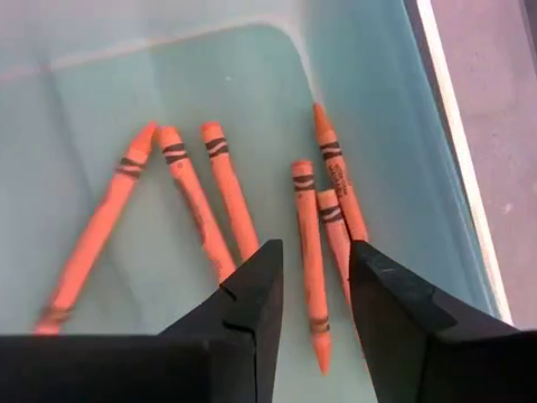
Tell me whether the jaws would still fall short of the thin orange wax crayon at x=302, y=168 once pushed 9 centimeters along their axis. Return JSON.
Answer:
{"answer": false}
